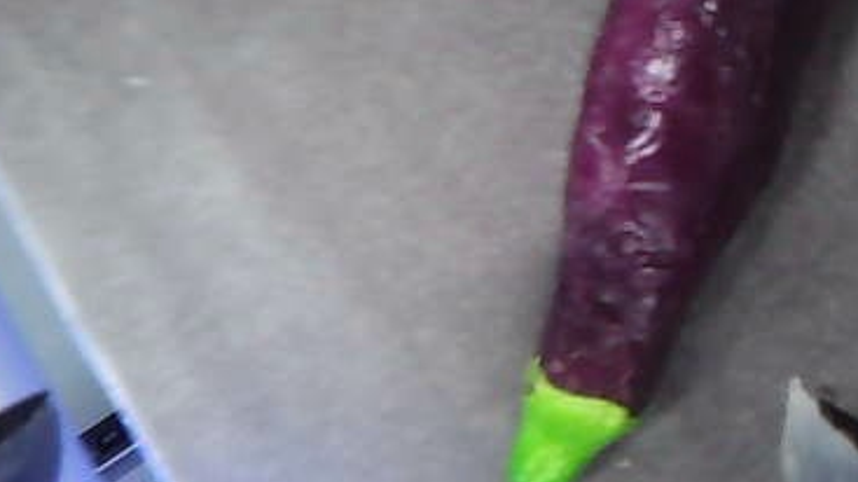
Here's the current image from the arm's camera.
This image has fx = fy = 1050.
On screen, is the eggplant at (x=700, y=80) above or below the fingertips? above
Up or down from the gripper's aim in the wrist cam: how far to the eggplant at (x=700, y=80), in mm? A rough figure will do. up: 30 mm
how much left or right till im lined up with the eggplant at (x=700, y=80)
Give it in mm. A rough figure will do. right: 44 mm
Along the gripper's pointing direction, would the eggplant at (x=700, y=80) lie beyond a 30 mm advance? yes
